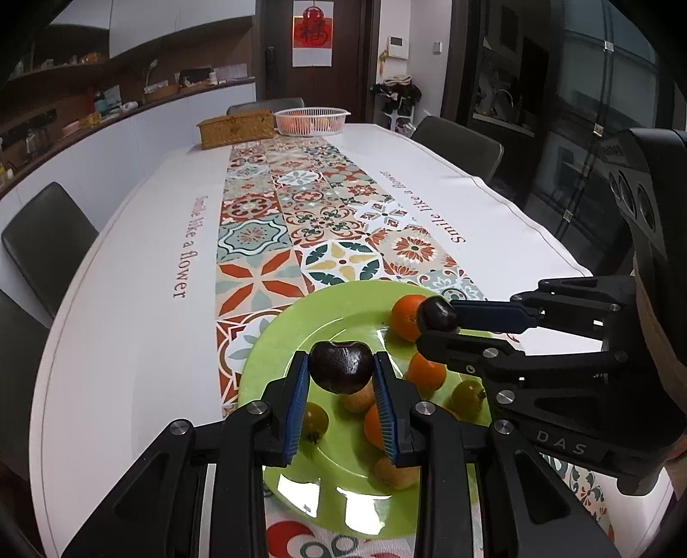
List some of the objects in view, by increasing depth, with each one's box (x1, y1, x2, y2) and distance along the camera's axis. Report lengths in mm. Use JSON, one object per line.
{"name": "green plate", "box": [239, 280, 462, 539], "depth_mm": 139}
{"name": "orange fruit", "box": [363, 404, 383, 451], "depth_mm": 150}
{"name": "green cherry tomato", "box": [301, 402, 329, 444], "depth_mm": 156}
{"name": "green cherry tomato", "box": [448, 380, 486, 422], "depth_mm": 166}
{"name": "orange fruit", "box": [389, 294, 426, 342], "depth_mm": 211}
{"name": "dark gray chair", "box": [411, 116, 504, 184], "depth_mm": 566}
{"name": "brown wicker basket", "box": [198, 109, 274, 149], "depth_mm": 690}
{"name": "white plastic basket", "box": [274, 107, 351, 136], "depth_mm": 712}
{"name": "dark gray chair", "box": [227, 97, 305, 115], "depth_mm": 928}

